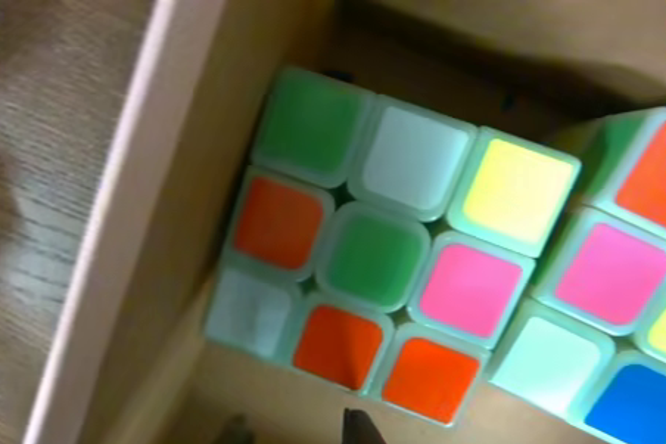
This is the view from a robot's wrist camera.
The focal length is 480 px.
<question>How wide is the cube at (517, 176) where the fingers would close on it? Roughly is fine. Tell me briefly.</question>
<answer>Maybe 2 centimetres.</answer>
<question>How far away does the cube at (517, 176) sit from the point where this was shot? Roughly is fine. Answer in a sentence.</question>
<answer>It's roughly 8 centimetres from the lens.</answer>
